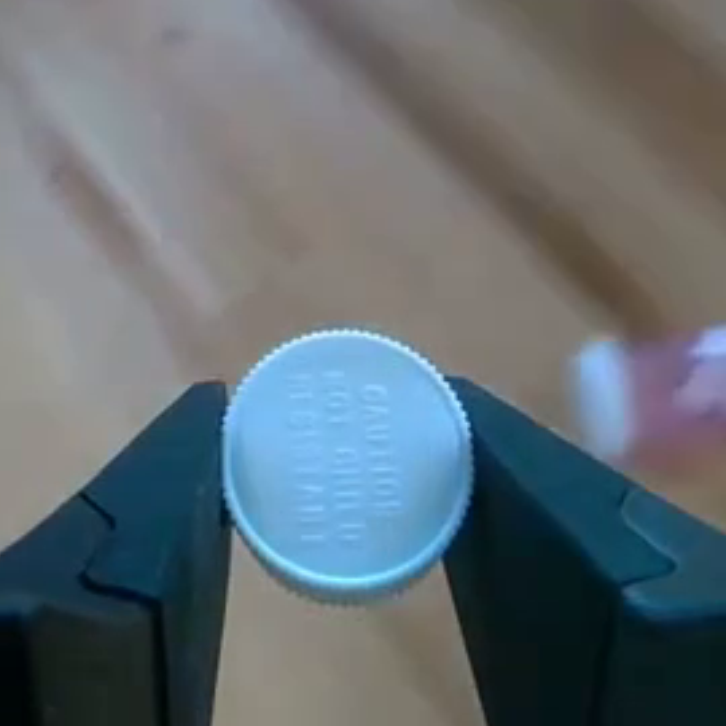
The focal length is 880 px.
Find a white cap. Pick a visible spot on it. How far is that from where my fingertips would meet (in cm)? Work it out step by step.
Where the fingertips would meet: at (338, 417), depth ≈ 10.9 cm
White cap: at (348, 463), depth ≈ 8.8 cm
Ahead = object depth - fingertip depth = 8.8 - 10.9 = -2.1 cm
Right of the fingertips ≈ -0.1 cm
Down from the fingertips ≈ 0.1 cm
Straight-line distance = sqrt(ahead^2 + right^2 + down^2) = sqrt((-2.1)^2 + (-0.1)^2 + 0.1^2) = 2.1 cm
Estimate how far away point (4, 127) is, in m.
0.32
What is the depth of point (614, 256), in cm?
24.4
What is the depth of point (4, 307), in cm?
28.2
